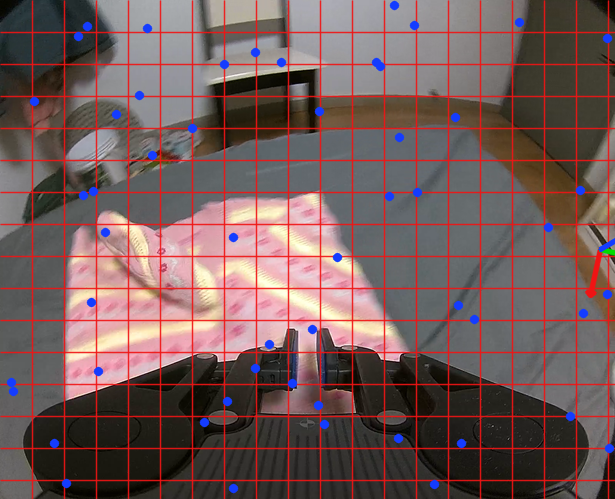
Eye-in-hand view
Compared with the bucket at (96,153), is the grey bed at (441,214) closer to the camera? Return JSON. {"answer": true}
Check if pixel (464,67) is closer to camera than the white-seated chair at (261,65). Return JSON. {"answer": false}
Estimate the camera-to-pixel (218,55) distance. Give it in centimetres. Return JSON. {"answer_cm": 101.2}
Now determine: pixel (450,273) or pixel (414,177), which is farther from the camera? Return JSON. {"answer": "pixel (414,177)"}
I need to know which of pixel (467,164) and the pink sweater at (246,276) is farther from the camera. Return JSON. {"answer": "pixel (467,164)"}
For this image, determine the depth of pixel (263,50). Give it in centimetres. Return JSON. {"answer_cm": 103.5}
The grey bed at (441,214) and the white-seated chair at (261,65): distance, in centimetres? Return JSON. {"answer_cm": 95.3}
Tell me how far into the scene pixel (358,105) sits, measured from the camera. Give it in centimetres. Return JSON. {"answer_cm": 147.6}
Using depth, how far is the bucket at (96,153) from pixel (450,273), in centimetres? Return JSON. {"answer_cm": 126.3}
